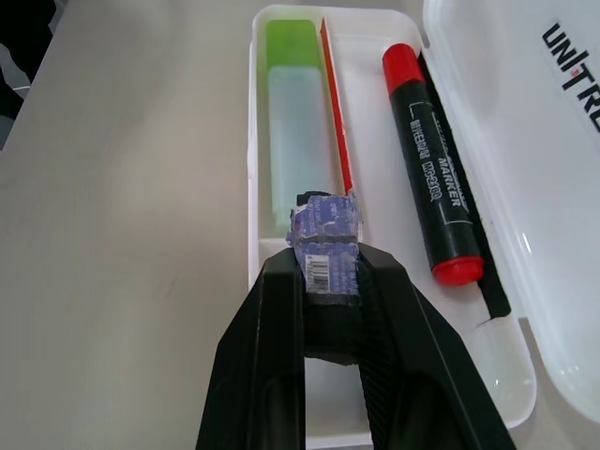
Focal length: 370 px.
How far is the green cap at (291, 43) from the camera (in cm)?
18.5
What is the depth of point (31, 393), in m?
0.120
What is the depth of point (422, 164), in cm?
15.1
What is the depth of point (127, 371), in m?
0.125
